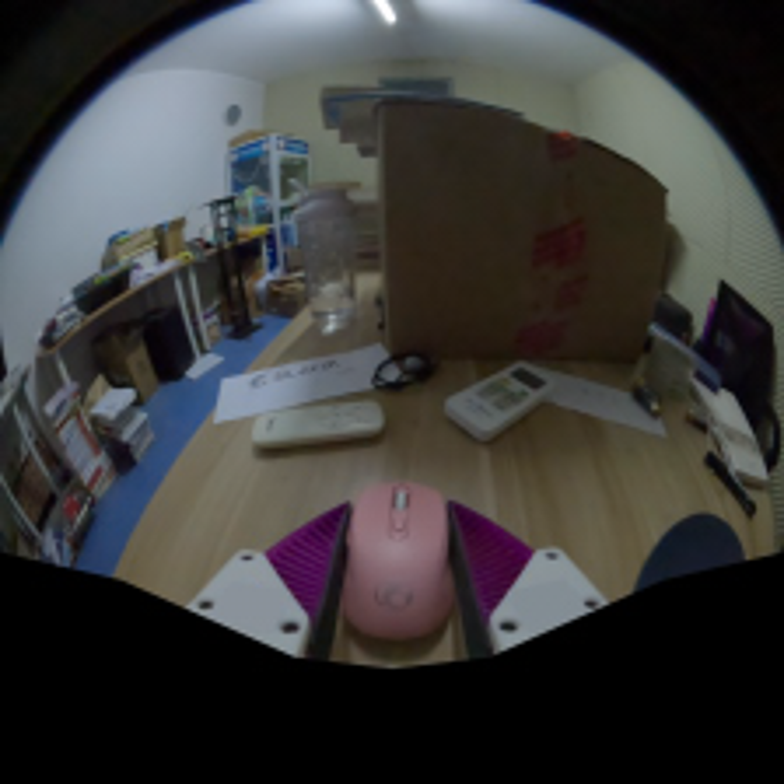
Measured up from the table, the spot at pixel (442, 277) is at 107mm.
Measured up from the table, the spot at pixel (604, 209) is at 221mm.
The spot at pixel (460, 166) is 234mm above the table.
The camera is 190mm above the table.
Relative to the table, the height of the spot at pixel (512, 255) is 138mm.
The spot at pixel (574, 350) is 18mm above the table.
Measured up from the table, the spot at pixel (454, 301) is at 79mm.
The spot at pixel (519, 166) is 244mm above the table.
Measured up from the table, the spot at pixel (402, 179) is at 216mm.
